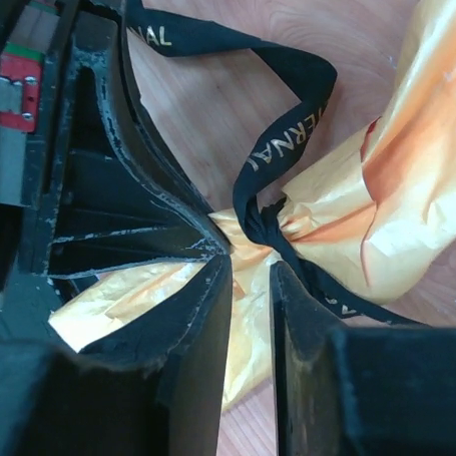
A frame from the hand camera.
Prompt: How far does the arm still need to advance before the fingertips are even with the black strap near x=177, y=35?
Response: Approximately 5.0in.

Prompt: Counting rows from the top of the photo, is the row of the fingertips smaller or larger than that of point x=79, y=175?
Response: Larger.

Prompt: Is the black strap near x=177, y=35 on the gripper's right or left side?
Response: Left.

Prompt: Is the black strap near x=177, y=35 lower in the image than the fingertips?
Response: No.

